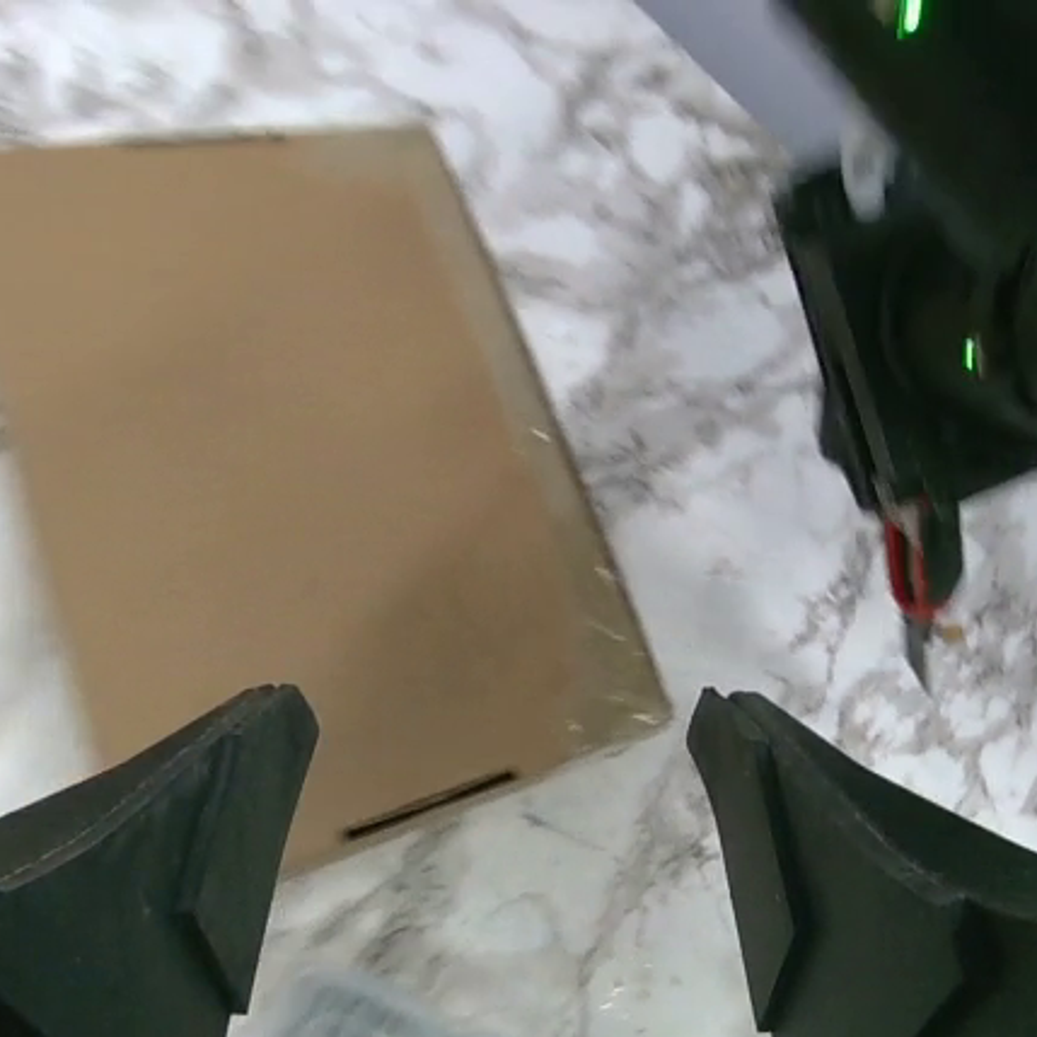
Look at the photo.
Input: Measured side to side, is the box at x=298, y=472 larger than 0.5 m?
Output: nope
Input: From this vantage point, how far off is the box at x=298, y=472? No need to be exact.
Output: The box at x=298, y=472 sits about 0.32 m away.
